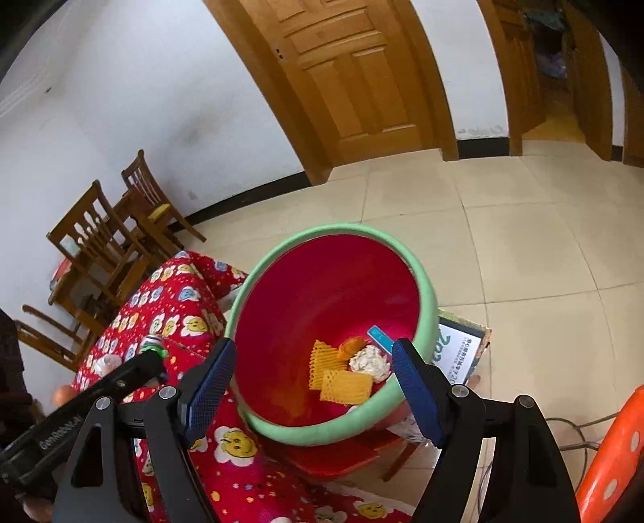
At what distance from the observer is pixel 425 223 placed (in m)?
0.98

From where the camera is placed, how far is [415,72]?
0.99m

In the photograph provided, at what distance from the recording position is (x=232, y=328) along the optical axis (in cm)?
29.5

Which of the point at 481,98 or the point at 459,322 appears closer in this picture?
the point at 459,322

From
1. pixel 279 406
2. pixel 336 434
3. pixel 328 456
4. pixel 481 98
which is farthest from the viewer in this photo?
pixel 481 98

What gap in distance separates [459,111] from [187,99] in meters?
1.71

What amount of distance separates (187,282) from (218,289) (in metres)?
0.16

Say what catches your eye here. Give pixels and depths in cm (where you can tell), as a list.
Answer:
- blue wrapper (380, 337): 40.1 cm
- white wad (370, 360): 39.3 cm
- bin (342, 433): 15.2 cm
- box (459, 350): 36.1 cm
- orange stool (612, 463)

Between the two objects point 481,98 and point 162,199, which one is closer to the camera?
point 481,98

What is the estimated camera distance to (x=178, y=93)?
1189mm

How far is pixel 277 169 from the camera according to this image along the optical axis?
1.61 meters

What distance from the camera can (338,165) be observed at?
167.4 cm

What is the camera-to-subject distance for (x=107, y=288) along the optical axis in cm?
95.8

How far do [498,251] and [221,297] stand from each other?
91.0cm

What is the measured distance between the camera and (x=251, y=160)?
1.59 metres

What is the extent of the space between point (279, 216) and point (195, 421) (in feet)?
5.15

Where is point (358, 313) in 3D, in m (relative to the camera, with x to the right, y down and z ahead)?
(0.070, 0.064, 0.413)

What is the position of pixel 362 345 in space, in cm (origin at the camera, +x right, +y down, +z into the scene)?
(8.0, 12.1, 41.5)
